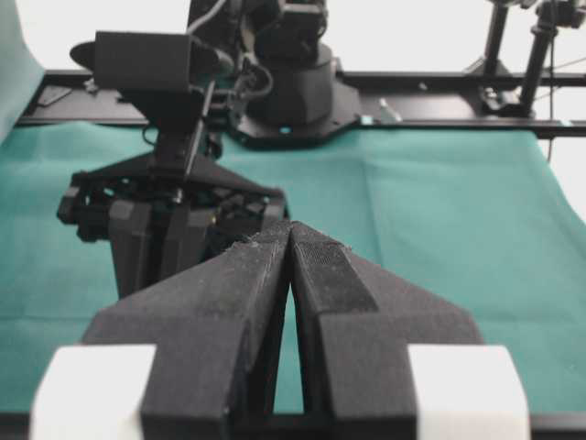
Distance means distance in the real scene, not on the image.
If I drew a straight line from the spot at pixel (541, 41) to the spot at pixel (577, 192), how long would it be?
approx. 8.3 inches
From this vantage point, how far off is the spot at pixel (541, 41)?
approx. 28.0 inches
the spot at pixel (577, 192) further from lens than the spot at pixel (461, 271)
yes
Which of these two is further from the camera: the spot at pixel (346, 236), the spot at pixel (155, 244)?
the spot at pixel (346, 236)
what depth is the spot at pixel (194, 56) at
approx. 11.8 inches
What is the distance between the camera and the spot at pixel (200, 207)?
approx. 12.8 inches
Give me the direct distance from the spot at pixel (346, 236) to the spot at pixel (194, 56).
approx. 10.9 inches
